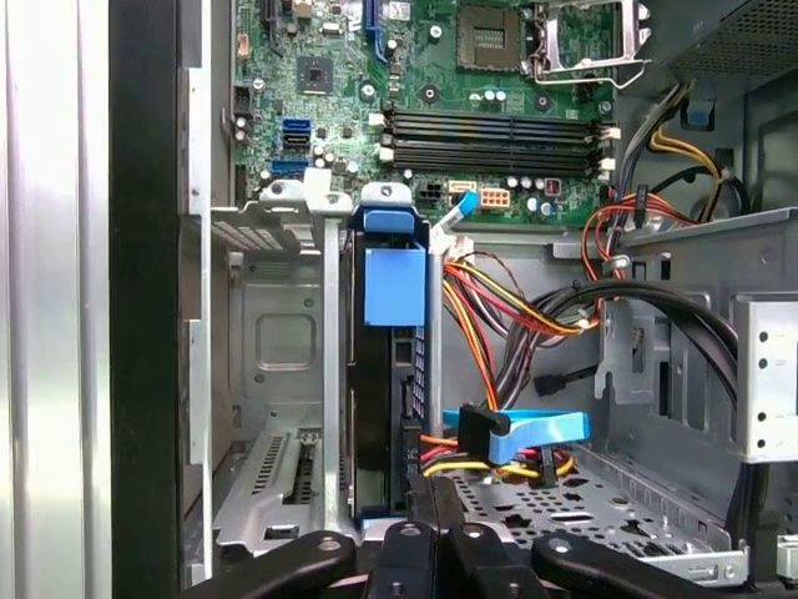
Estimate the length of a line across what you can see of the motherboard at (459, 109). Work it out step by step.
Real span ≈ 23.9 cm
Endpoints: (233, 100), (611, 116)
Apparent span = √((611 - 233)² + (116 - 100)²) = 378 px
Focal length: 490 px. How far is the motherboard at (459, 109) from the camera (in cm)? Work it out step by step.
Depth = focal length · real span / apparent span = 490 · 23.9 / 378 = 31.0 cm
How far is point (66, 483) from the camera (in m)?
0.301
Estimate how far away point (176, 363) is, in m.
0.143
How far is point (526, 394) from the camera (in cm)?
33.5
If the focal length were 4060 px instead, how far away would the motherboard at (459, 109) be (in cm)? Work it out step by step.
Depth = focal length · real span / apparent span = 4060 · 23.9 / 378 = 256.7 cm
